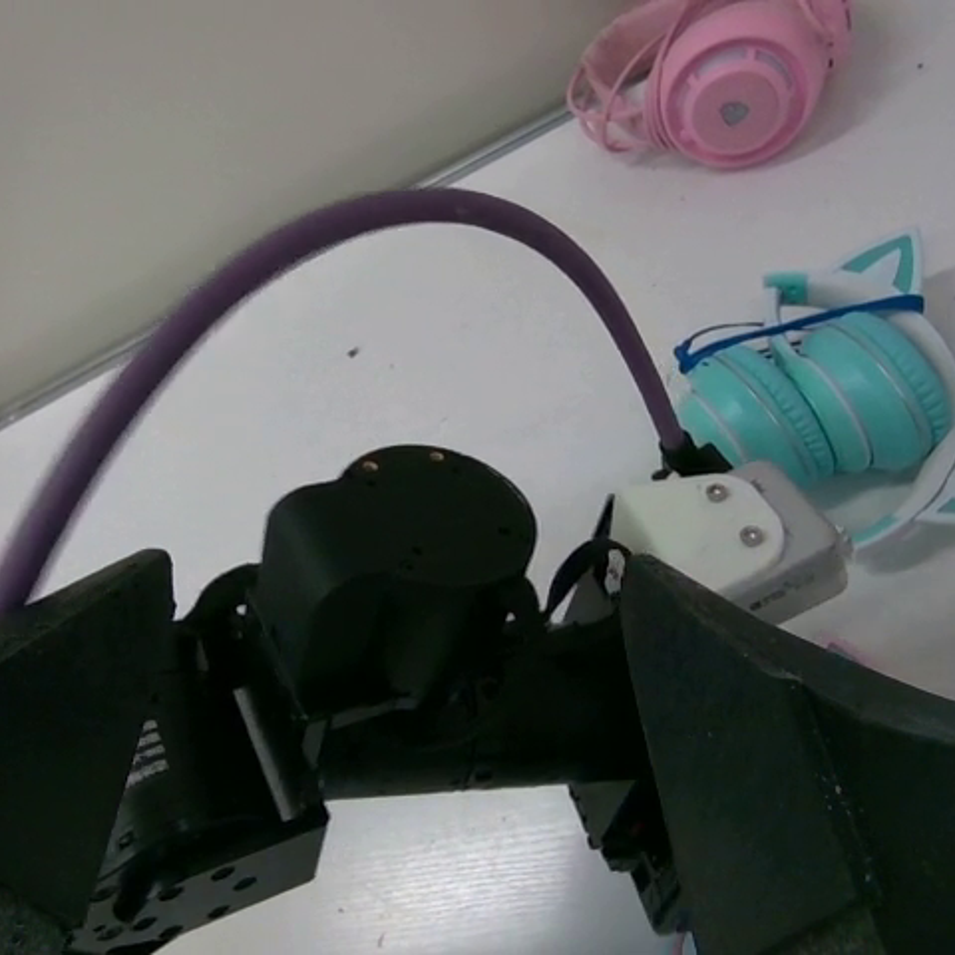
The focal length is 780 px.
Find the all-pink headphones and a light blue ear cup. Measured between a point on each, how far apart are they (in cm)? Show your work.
All-pink headphones: pixel (735, 68), depth ≈ 49.3 cm
Light blue ear cup: pixel (745, 408), depth ≈ 40.0 cm
Difference across the image ≈ 22.7 cm
Depth difference = 49.3 - 40.0 = 9.3 cm
Straight-line distance = √(difference across the image² + depth difference²) = √(22.7² + 9.3²) = 24.5 cm
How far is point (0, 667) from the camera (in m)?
0.090
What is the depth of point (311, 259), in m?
0.771
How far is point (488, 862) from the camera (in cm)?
43.3
